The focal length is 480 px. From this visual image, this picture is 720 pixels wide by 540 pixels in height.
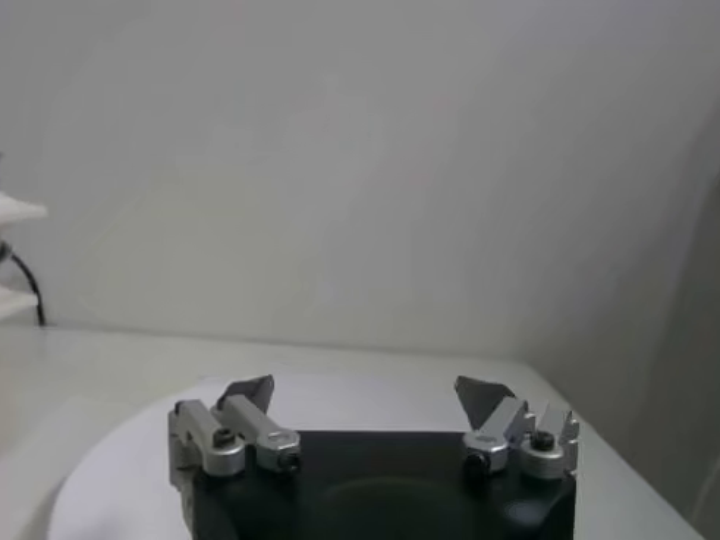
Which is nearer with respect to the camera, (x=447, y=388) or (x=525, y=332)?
(x=447, y=388)

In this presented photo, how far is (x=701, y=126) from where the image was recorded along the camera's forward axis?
593 mm

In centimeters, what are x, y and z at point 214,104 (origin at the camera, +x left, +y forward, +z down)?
(16.9, 55.0, -19.1)

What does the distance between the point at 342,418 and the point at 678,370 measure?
0.508 metres

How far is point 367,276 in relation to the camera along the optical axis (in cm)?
60.7

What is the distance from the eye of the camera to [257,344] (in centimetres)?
61.0

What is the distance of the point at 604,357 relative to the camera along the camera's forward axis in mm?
659

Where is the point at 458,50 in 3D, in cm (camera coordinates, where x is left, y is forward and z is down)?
(-11.2, 55.0, -25.0)

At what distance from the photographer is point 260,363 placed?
556 mm

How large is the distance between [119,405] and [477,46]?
533mm

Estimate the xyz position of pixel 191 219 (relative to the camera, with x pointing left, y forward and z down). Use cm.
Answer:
(20.5, 57.7, -6.2)

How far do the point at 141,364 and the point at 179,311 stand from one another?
98 mm

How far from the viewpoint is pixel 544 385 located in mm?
582

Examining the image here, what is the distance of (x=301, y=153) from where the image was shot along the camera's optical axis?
1.859ft

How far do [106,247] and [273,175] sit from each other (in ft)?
0.737

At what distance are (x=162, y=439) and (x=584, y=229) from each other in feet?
1.752

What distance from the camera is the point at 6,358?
1.629 feet

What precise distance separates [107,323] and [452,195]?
1.514ft

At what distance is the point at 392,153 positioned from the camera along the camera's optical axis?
1.881 feet
